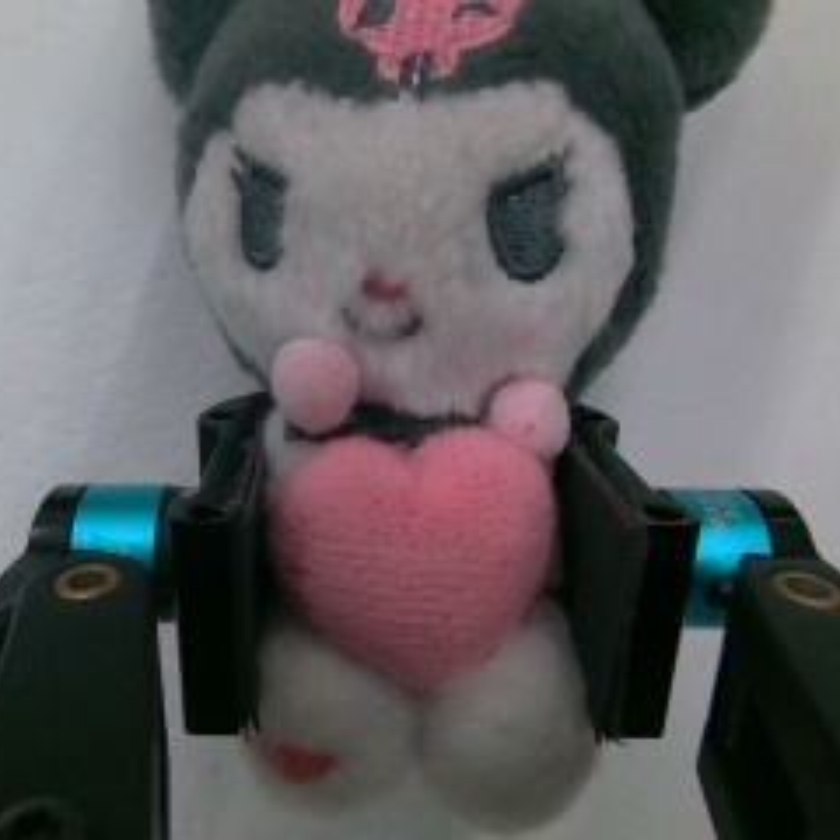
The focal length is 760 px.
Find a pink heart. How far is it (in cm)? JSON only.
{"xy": [414, 544], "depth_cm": 6.7}
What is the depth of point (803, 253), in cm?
12.9
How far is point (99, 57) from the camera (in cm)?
13.8
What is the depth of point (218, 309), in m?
0.075
